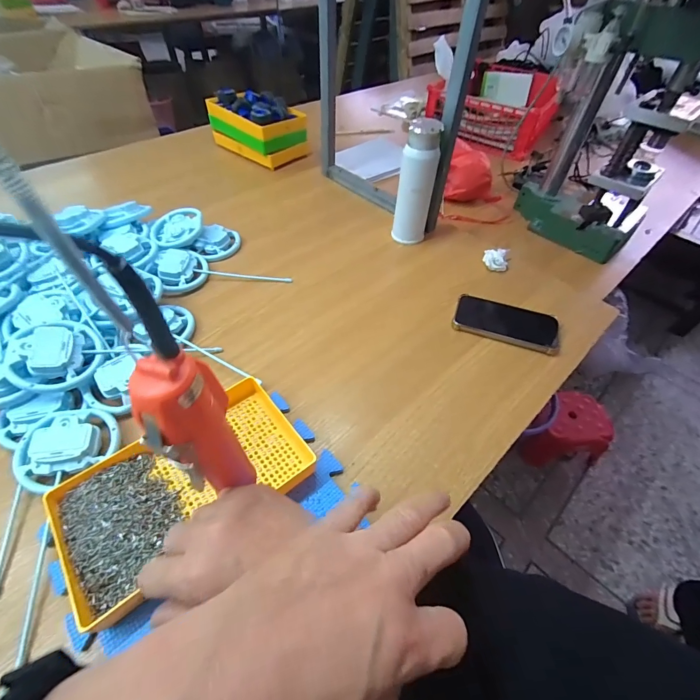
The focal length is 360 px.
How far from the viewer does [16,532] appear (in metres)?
0.386

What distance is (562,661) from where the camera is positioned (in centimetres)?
24.5

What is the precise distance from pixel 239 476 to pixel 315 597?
0.142 meters

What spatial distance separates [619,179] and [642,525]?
1114 millimetres

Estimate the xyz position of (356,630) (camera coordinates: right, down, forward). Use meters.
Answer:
(0.003, 0.114, 0.147)

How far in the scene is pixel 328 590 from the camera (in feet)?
0.515

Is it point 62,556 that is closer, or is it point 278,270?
point 62,556

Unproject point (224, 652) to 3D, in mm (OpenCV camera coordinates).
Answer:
(-46, 110, 132)

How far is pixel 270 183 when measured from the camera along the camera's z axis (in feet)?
3.048

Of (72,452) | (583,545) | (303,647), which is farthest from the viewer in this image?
(583,545)

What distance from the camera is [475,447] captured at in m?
0.470

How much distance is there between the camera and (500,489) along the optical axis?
3.952 feet

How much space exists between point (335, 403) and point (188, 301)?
32.6 cm

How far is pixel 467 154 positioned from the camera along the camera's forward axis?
2.896ft

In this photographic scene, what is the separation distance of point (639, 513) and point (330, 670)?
1.527 meters

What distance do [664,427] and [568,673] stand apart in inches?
65.31

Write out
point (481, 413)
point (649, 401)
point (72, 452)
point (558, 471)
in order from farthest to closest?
point (649, 401)
point (558, 471)
point (481, 413)
point (72, 452)

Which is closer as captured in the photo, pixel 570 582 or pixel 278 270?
pixel 278 270

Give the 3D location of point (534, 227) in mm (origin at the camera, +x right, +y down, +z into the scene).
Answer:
(445, -296, 873)

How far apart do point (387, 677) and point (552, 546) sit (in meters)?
1.258

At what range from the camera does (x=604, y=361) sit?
4.836ft

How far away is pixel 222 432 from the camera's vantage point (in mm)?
243
